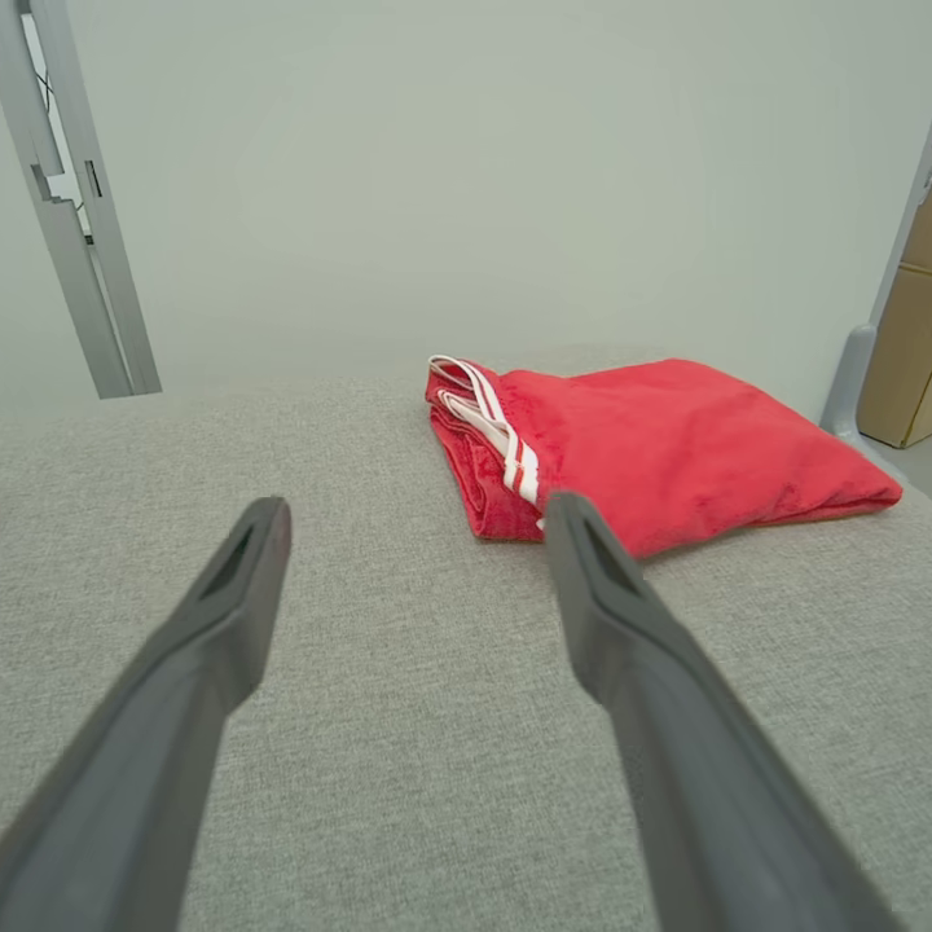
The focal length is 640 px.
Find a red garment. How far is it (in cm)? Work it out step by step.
Position in the image: (697, 461)
Endpoints: (447, 455), (870, 462)
Apparent size = √((870 - 447)² + (462 - 455)²) = 423 px
Actual size ≈ 21.3 cm
Depth = focal length × actual size / apparent size = 640 × 21.3 / 423 = 32.2 cm
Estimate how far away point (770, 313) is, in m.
0.835
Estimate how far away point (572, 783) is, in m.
0.203
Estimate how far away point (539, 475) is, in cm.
28.5
